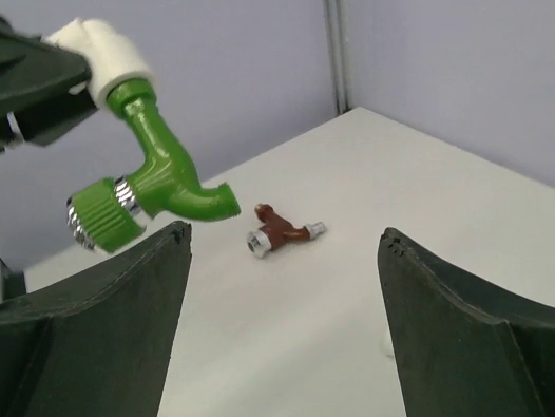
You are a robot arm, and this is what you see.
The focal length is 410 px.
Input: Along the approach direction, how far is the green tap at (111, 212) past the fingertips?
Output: 4cm
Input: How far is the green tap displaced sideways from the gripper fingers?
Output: 9cm to the left
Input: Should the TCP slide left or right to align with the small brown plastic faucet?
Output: left
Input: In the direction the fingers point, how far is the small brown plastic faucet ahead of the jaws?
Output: 24cm
